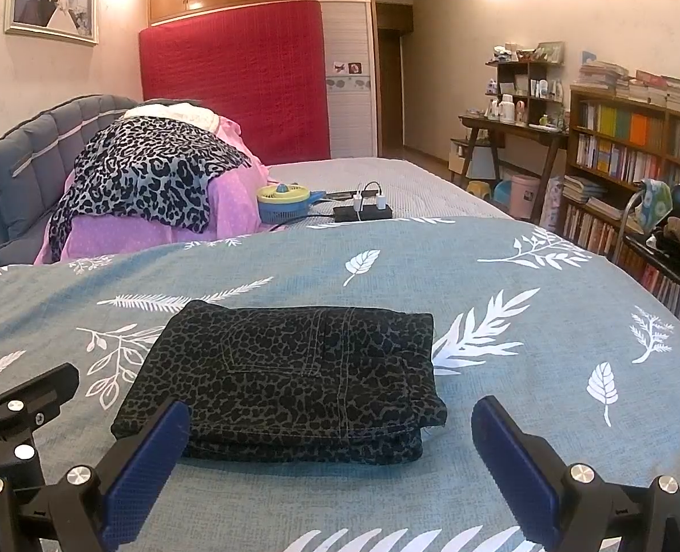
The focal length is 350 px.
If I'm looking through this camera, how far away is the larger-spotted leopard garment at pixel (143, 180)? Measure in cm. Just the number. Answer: 88.4
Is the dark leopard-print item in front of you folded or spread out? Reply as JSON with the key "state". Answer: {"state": "folded"}
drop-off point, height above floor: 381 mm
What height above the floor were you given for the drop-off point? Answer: The drop-off point is set at 381 mm above the floor.
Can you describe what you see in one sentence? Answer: My gripper is over a blue-grey leaf-patterned cover with a dark patterned cloth item on it, in a bedroom with a bed, a red panel and bookshelves behind.
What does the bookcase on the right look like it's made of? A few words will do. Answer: Brown wood, by the look of it
